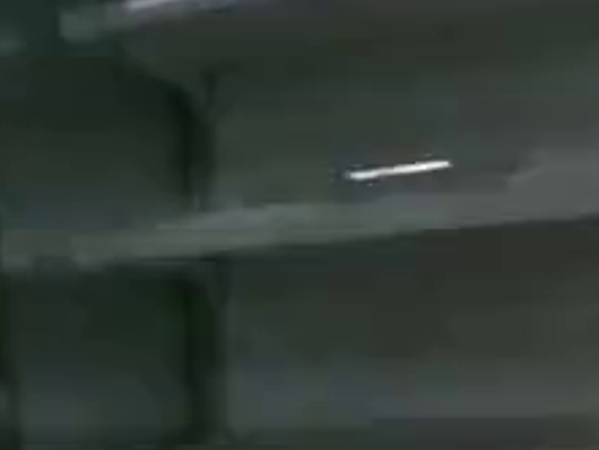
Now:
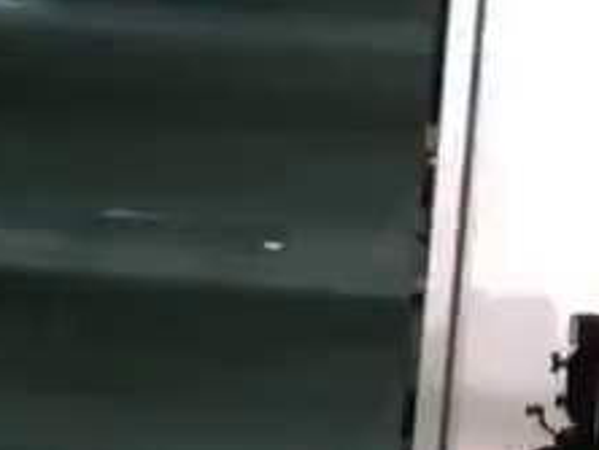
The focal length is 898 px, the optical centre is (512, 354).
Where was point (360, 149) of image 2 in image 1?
[581, 56]
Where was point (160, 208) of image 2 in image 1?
[392, 161]
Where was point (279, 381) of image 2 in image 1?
[533, 318]
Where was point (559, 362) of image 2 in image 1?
out of view
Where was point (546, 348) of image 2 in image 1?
out of view
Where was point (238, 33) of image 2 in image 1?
out of view
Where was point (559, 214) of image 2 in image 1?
out of view
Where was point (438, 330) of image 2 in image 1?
out of view
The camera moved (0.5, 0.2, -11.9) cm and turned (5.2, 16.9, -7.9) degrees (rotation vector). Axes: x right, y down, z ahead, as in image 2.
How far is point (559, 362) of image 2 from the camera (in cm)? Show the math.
Match in image 1: out of view, so can't triangulate
Depth ≈ 135.9 cm
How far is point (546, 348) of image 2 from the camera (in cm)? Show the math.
Match in image 1: out of view, so can't triangulate
Depth ≈ 165.8 cm
